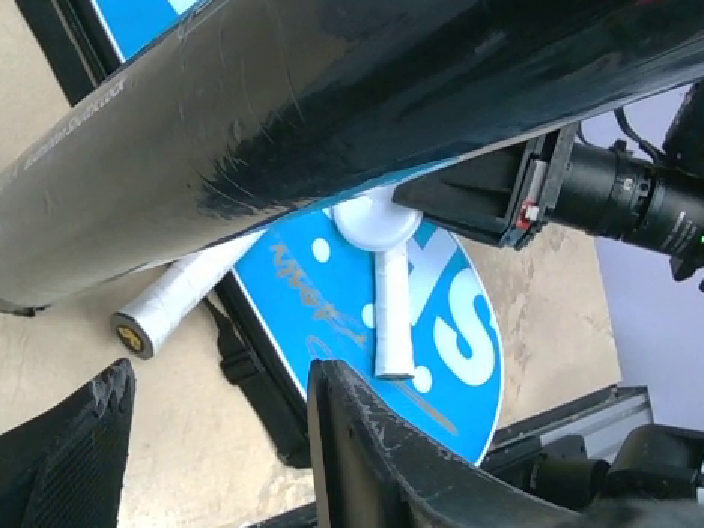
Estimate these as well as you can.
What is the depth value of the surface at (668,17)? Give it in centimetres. Around 9.7 cm
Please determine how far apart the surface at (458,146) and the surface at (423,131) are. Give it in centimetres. Around 0.8 cm
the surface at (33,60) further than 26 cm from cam Yep
